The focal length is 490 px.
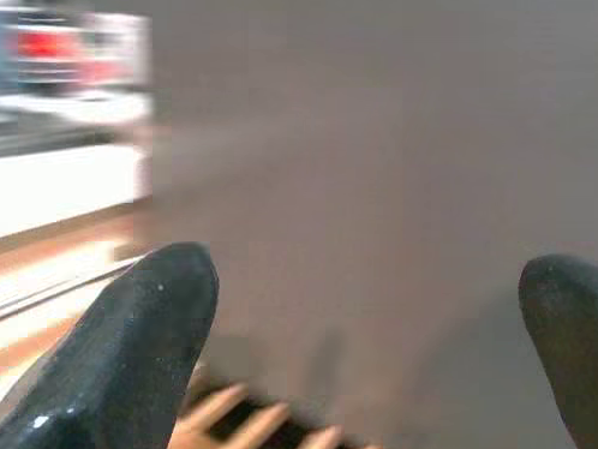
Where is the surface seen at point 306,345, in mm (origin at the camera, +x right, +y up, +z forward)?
(6, -85, 347)

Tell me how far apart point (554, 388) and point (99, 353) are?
0.076 metres

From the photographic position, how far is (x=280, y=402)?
37.9 centimetres

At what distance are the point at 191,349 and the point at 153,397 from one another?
0.051 ft

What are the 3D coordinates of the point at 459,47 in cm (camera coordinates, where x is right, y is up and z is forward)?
(7.9, 8.7, 23.5)

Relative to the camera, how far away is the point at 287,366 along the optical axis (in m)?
0.363

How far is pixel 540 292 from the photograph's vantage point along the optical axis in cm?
9.0

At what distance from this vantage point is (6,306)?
0.439 m

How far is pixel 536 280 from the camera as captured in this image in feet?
0.305

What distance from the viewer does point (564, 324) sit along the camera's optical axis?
3.17 inches

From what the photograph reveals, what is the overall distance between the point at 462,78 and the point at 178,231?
24.1 cm

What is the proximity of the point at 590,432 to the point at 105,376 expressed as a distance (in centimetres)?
7.2

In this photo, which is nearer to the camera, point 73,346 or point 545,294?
point 73,346

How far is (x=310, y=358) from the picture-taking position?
349 millimetres

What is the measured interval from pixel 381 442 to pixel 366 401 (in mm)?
32

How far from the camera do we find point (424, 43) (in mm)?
243

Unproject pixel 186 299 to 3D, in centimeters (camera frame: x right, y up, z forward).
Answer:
(-1.9, -1.2, 8.3)

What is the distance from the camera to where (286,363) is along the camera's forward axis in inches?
14.30

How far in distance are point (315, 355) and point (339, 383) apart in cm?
2.5
